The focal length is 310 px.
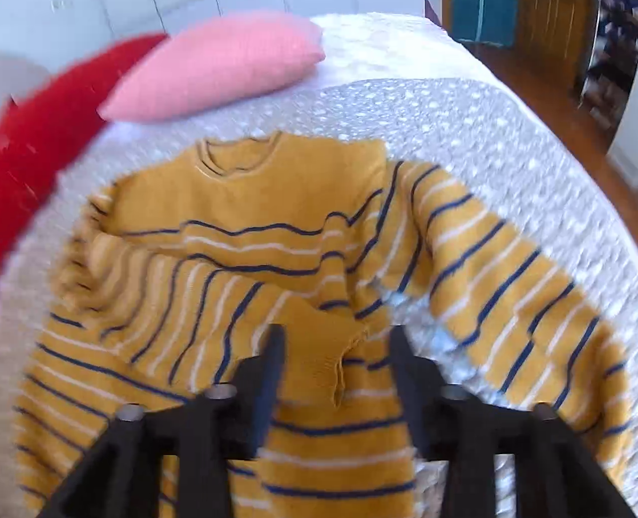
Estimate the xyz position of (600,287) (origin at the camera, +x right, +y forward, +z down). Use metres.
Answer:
(0.256, 0.194, 0.029)

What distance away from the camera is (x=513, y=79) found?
1673 millimetres

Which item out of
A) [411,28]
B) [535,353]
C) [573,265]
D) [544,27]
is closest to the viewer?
[535,353]

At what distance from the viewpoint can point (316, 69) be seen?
554mm

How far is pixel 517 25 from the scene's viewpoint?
5.611ft

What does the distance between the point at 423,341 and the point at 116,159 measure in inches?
21.68

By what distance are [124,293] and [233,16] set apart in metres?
0.550

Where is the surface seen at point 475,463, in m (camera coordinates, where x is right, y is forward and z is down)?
(0.032, 0.049, 0.044)

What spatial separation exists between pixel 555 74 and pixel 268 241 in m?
2.577

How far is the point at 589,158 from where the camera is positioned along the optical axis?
3.677 ft

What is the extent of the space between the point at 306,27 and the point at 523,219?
50.7 centimetres

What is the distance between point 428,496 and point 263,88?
0.545m

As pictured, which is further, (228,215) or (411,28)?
(411,28)

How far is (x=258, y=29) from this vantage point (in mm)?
399

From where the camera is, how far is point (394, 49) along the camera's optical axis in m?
0.616

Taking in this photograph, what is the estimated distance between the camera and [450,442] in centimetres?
6.2

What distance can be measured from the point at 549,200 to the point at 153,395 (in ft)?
1.360

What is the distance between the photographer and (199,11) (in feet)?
4.591

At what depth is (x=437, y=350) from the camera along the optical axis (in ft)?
0.663

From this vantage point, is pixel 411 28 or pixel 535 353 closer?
pixel 535 353

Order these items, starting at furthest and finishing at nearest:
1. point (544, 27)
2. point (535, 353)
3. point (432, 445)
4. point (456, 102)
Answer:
point (544, 27), point (456, 102), point (535, 353), point (432, 445)

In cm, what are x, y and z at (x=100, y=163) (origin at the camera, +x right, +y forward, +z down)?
(-41.2, 45.4, -17.4)
